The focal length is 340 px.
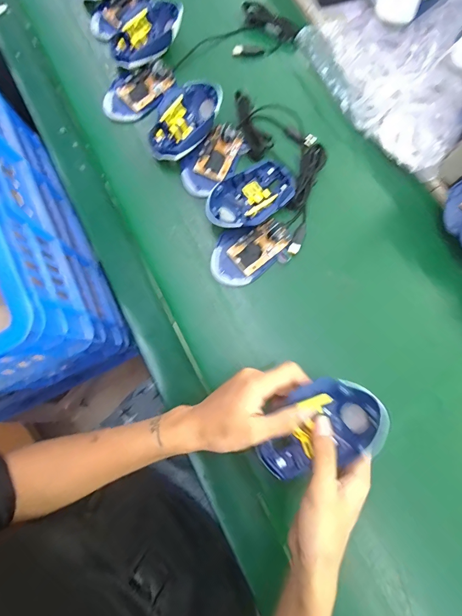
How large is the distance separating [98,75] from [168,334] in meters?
0.400

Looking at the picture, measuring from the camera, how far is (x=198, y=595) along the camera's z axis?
41.8cm

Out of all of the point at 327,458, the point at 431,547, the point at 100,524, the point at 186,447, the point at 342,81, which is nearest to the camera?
the point at 327,458

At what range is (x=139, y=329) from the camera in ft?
1.424

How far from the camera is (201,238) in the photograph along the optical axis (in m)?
0.461

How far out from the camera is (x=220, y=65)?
19.90 inches

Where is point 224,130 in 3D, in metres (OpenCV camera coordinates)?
(-0.009, -0.243, 0.456)

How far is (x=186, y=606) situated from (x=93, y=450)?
20.8cm

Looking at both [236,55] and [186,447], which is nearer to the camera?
[186,447]

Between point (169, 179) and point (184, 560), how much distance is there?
1.586ft

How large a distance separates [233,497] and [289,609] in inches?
4.46

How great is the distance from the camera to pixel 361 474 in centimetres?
32.1

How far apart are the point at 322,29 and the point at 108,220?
40.8 cm

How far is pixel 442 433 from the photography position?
0.713 meters

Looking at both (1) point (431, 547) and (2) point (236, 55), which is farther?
(1) point (431, 547)

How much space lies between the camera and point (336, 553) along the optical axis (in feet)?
1.011

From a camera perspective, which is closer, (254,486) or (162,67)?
(254,486)

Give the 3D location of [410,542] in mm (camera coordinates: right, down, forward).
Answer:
(343, 446, 676)

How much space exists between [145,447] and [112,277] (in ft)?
0.722

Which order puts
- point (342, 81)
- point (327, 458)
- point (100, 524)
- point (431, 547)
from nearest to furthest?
point (327, 458), point (100, 524), point (342, 81), point (431, 547)

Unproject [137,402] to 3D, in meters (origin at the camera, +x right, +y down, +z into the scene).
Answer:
(-0.145, 0.144, 0.544)

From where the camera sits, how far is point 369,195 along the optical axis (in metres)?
0.529

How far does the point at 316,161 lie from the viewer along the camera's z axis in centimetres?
46.1
